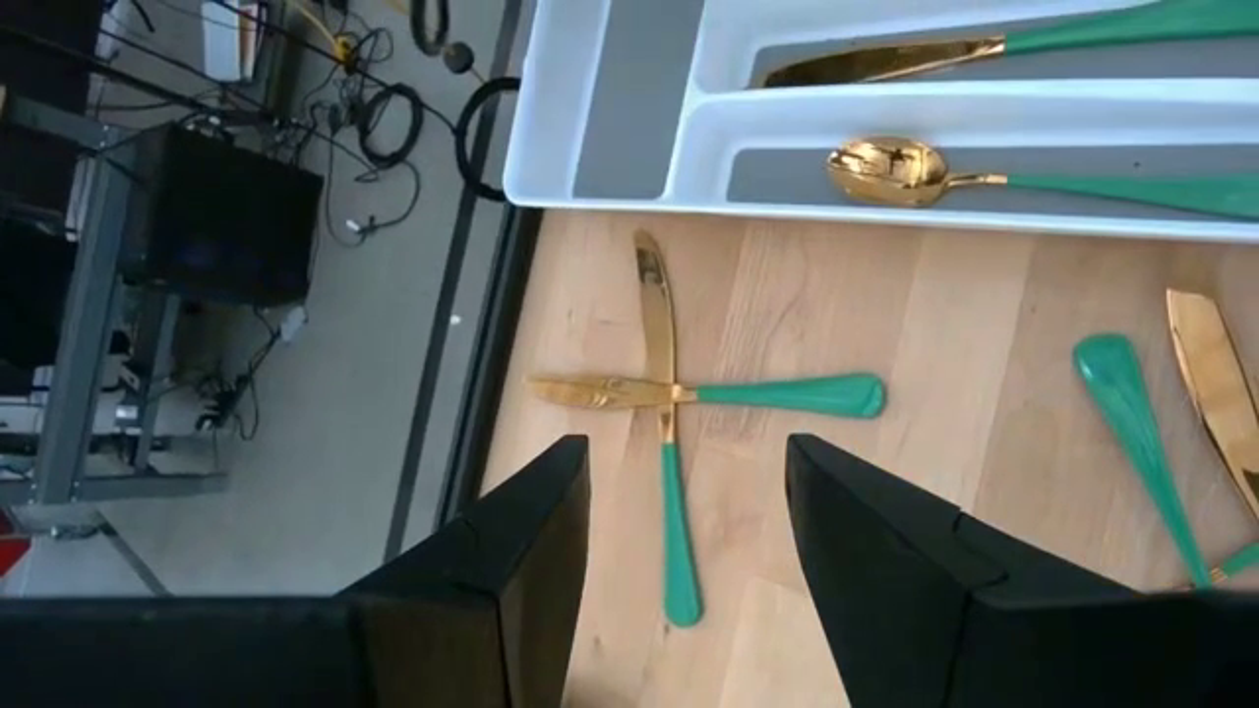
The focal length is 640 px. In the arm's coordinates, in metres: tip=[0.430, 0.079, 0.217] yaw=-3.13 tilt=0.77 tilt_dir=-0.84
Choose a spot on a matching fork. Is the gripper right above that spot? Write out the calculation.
Matching fork: pixel (711, 394)
Spot straight below the gripper: (923, 481)
Error right in the picture ≈ -0.105 m
Error up in the picture ≈ 0.049 m
Picture right, in the arm's axes = (cos(yaw), sin(yaw)) = (cos(-3.13), sin(-3.13)) = (-1.000, -0.012)
Picture up, in the arm's axes = (-sin(yaw), cos(yaw)) = (0.012, -1.000)
Move = error right * picture right + error up * picture up = -0.105 * (-1.000, -0.012) + 0.049 * (0.012, -1.000) = (0.106, -0.048) m
New position = tip + move = (0.430, 0.079) + (0.106, -0.048) = (0.536, 0.031) m
Length of the move = sqrt(0.106^2 + (-0.048)^2) = 0.116 m
Lined up (within 0.02 m)? 0.116 >= 0.02, so no
